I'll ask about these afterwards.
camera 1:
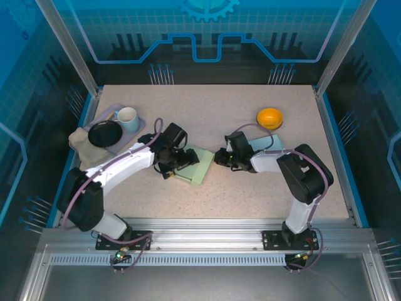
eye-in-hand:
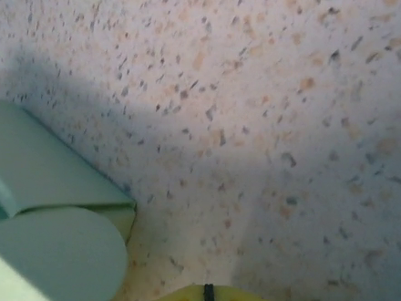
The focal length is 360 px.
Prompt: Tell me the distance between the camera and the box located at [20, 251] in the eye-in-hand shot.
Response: 3.5 inches

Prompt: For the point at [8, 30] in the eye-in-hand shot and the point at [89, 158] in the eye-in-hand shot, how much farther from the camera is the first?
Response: 2.0 inches

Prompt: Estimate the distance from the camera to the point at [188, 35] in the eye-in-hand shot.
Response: 4.5 inches

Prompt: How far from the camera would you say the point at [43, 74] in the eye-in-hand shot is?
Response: 6.7 inches

